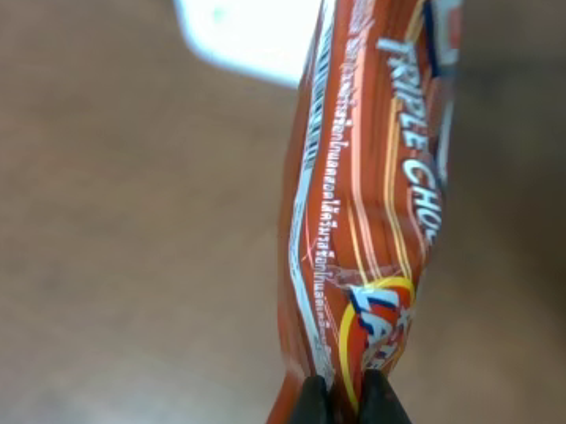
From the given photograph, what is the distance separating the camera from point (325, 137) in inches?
3.66

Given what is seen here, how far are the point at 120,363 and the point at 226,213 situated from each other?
9.0 cm

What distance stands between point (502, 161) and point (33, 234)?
24.9 centimetres

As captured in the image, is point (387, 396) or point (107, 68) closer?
point (387, 396)

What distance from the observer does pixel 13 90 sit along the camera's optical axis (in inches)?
11.58

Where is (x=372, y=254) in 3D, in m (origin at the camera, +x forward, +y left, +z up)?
(0.087, -0.016, -0.007)

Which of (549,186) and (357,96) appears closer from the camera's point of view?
(357,96)

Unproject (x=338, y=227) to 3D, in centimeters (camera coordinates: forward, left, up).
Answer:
(8.8, -1.0, -0.3)

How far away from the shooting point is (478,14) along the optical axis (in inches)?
11.41

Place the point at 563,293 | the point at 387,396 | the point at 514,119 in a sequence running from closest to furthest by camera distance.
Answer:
1. the point at 387,396
2. the point at 563,293
3. the point at 514,119

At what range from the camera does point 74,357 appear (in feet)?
0.851

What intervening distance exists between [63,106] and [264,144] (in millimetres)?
110

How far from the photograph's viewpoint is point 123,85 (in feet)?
0.955

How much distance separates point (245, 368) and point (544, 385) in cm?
15.0

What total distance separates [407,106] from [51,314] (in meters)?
0.231

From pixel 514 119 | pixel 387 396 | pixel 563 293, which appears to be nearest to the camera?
pixel 387 396

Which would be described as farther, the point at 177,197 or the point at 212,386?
the point at 177,197

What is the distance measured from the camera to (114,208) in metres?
0.276

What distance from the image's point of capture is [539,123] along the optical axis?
0.896 ft

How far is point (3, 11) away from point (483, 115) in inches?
10.79

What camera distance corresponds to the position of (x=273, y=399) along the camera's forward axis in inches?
9.79

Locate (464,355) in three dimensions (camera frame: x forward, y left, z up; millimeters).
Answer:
(247, -92, -72)

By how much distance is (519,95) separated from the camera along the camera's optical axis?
0.911ft
